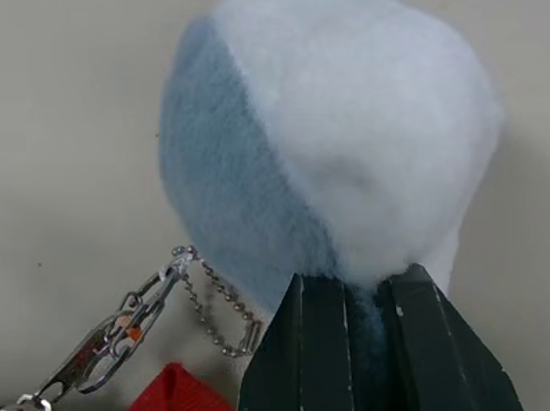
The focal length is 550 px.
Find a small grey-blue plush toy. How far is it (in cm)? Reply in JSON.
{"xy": [330, 118], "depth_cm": 7.7}
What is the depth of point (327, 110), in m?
0.08
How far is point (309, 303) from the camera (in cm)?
7.3
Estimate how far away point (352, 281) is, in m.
0.08
